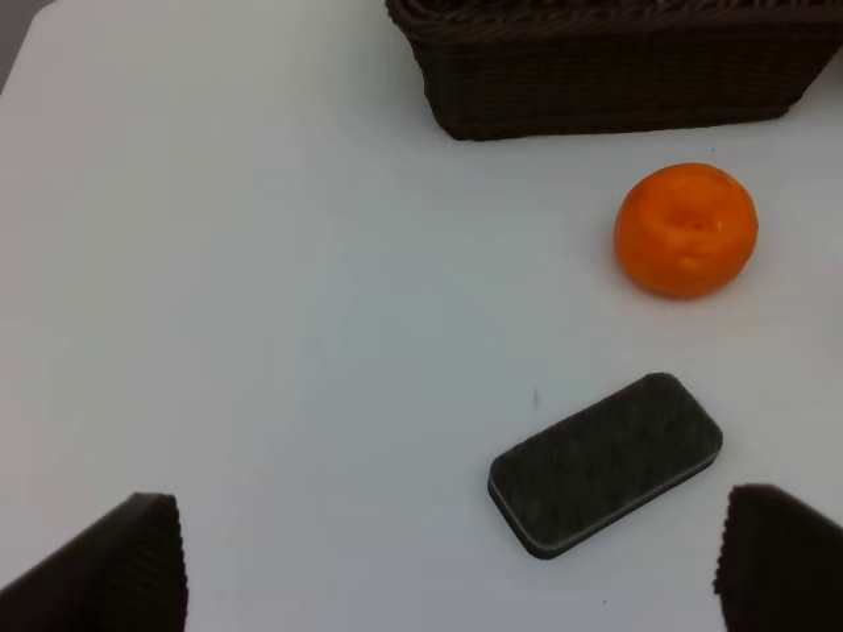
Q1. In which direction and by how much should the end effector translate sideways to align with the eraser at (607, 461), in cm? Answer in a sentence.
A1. Compared with the fingertips, the eraser at (607, 461) sits off to the side by 8 cm right.

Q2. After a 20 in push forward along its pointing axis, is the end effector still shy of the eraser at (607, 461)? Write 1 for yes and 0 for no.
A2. 0

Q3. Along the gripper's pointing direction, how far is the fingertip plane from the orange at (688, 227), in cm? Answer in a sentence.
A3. Looking down the gripper's axis, the fingertips are behind the orange at (688, 227) by 30 cm.

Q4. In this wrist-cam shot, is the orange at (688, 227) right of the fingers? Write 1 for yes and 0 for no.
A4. 1

